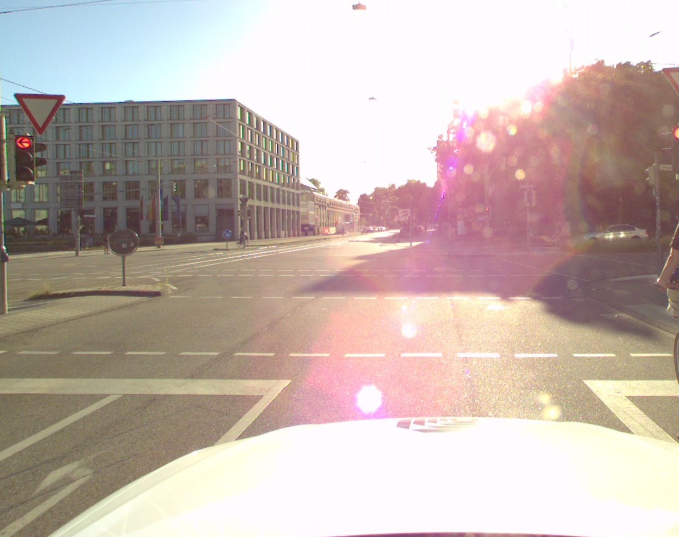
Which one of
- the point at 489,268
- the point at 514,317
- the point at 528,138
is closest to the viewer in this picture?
the point at 514,317

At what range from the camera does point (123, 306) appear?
1120 cm

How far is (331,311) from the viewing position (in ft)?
32.3

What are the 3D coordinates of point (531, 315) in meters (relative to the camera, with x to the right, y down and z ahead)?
(3.44, 0.84, 8.67)

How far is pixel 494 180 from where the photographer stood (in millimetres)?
43918

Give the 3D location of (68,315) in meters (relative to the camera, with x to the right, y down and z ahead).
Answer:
(-4.65, 0.77, 10.13)

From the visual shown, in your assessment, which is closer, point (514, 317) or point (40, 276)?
point (514, 317)

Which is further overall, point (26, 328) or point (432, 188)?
point (432, 188)

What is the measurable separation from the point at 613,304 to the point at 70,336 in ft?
30.6

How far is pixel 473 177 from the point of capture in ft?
144

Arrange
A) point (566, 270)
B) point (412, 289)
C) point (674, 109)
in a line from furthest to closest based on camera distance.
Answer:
1. point (674, 109)
2. point (566, 270)
3. point (412, 289)

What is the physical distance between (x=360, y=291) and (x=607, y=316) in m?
6.11

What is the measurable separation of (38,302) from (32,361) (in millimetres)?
6054

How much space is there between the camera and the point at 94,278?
19.4m

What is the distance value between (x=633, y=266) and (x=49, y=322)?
16.8 m

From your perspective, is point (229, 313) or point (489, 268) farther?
point (489, 268)

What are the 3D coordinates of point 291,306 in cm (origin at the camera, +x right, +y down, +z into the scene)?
(-85, 72, 1053)

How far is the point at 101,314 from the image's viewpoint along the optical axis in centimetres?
1016

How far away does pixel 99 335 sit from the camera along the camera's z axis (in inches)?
331

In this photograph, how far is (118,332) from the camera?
862 cm

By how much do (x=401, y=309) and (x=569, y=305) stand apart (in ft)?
11.0

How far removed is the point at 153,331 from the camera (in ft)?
27.7

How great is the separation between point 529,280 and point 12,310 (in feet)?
39.0
